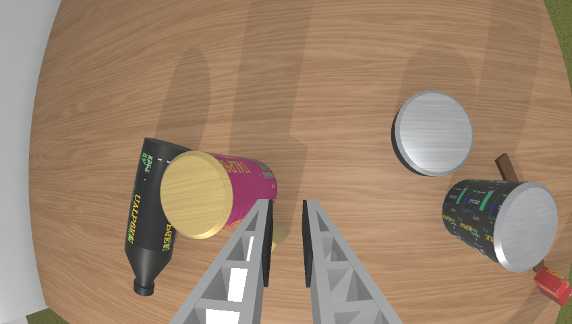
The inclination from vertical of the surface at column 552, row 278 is 0 deg.
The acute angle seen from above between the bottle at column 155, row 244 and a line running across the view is 73 deg.
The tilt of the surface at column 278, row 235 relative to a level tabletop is 90 deg.
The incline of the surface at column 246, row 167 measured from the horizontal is 90 deg.
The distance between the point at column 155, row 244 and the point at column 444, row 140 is 32.7 centimetres.
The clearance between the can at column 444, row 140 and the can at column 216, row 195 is 13.0 centimetres.
